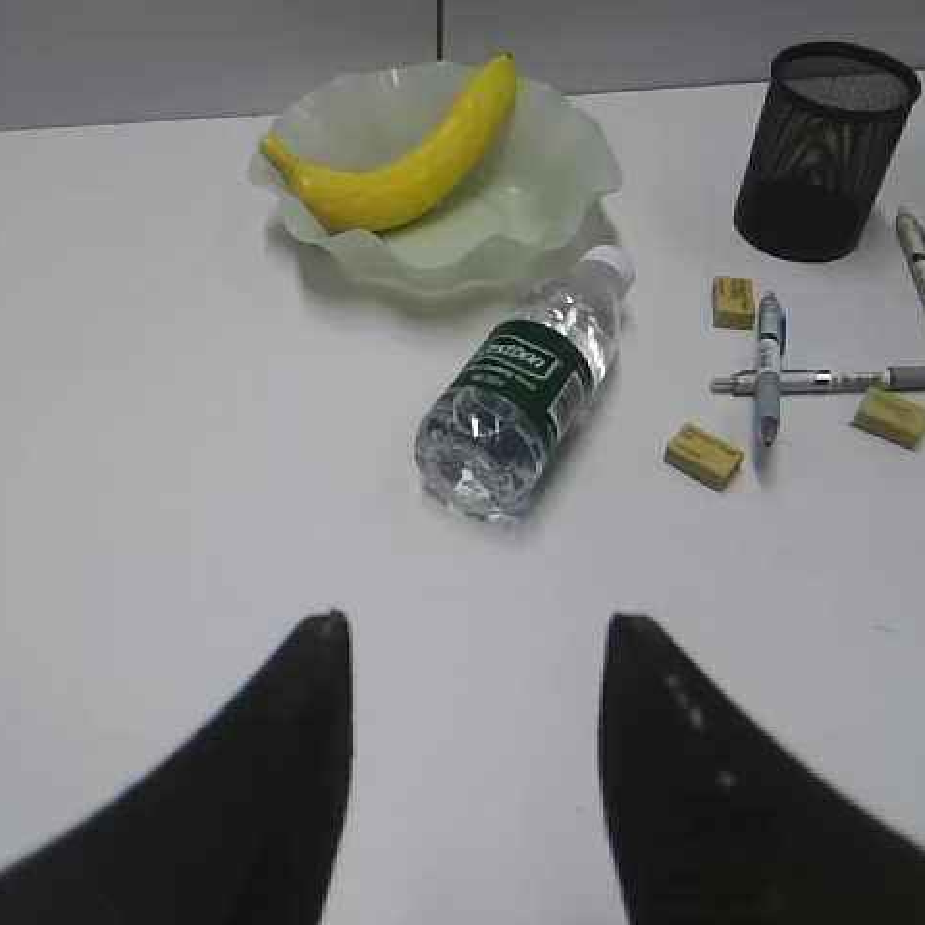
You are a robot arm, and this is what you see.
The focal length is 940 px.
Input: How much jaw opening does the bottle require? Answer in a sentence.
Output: The bottle has a width of 5.6 cm.
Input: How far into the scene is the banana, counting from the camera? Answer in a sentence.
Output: The image puts the banana at a depth of 57.3 cm.
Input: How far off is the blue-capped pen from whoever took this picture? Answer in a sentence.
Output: Looking through the camera, the blue-capped pen is about 51.8 cm away.
